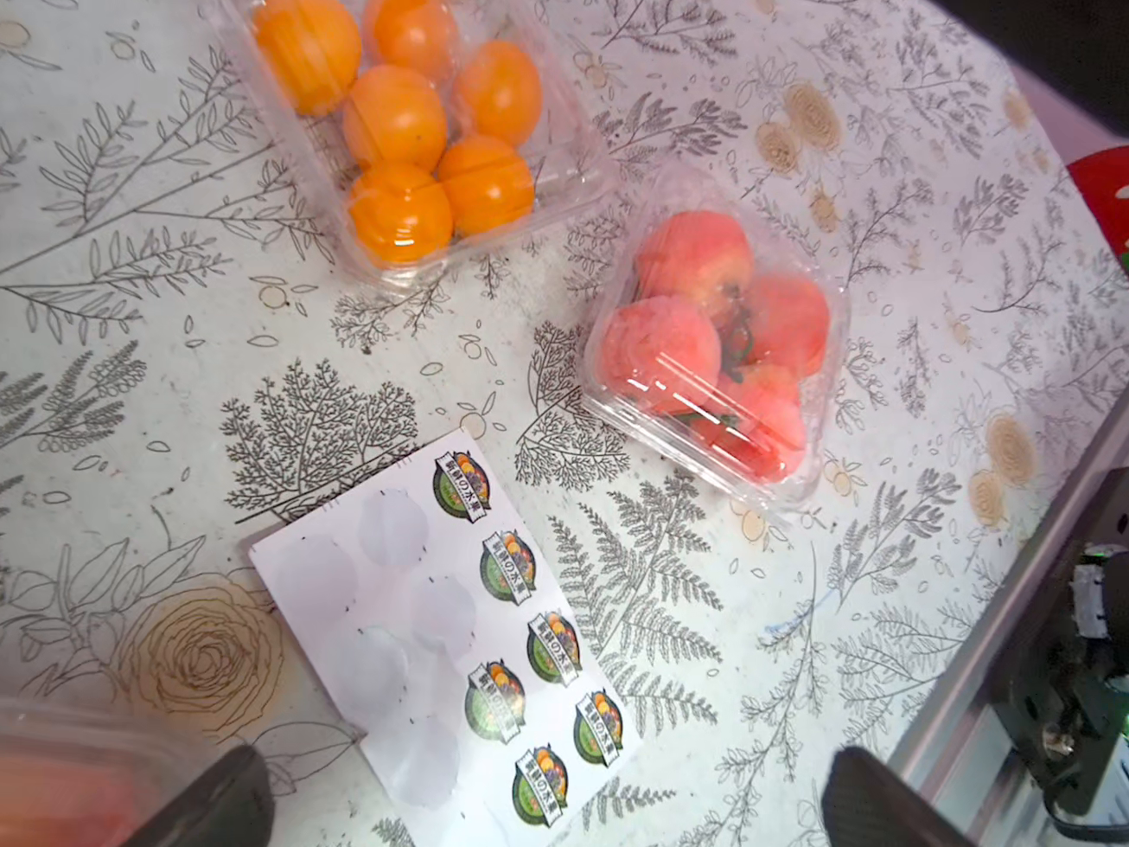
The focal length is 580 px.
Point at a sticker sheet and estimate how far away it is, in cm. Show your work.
Position in the image: (411, 583)
Opposite edges: (358, 486), (555, 833)
Span in pixels = √((555 - 358)² + (833 - 486)²) = 399 px
True span ≈ 11.5 cm
Depth = focal length · true span / span in pixels = 580 · 11.5 / 399 = 16.7 cm
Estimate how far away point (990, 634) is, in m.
0.279
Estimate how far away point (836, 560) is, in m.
0.250
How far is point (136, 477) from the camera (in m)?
0.154
